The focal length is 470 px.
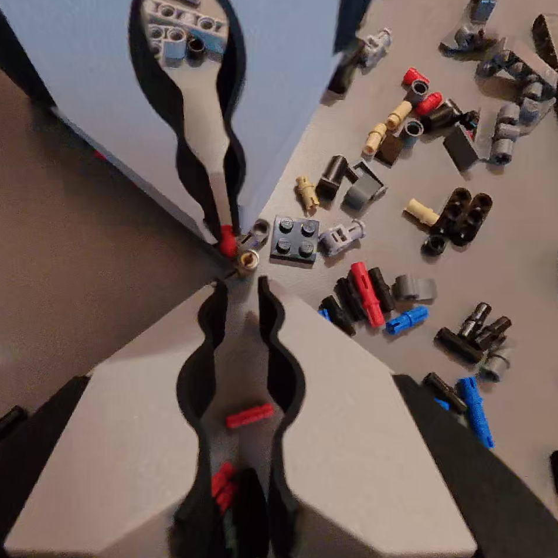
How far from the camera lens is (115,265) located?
16.0 centimetres

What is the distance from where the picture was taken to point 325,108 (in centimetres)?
19.9

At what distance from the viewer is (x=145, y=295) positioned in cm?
15.8

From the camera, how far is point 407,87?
0.209 meters

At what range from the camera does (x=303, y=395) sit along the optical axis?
0.088m

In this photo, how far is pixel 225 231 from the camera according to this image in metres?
0.154

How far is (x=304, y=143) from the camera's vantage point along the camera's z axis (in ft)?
0.627

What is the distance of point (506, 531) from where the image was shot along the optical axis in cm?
6.5
